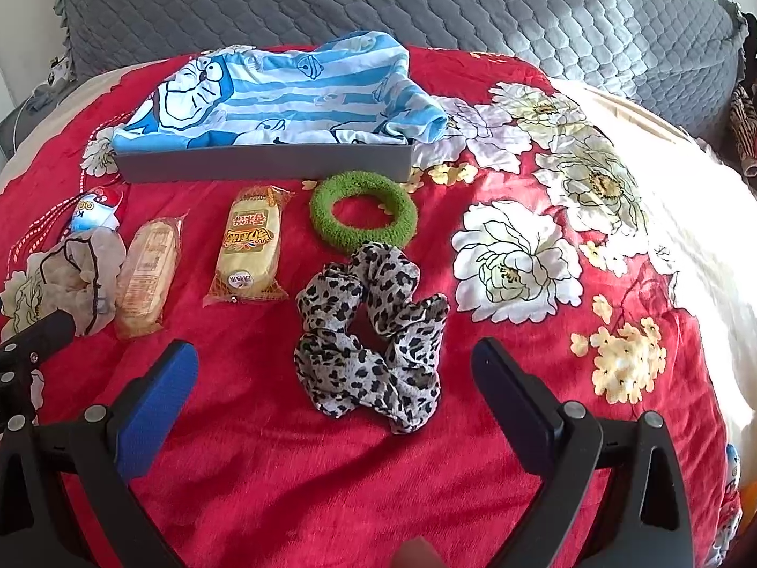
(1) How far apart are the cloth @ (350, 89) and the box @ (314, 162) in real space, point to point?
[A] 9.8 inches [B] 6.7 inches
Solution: B
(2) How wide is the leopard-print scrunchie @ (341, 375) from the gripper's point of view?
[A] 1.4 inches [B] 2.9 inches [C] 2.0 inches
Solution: B
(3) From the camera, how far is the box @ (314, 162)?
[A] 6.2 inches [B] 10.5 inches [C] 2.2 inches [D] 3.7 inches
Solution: B
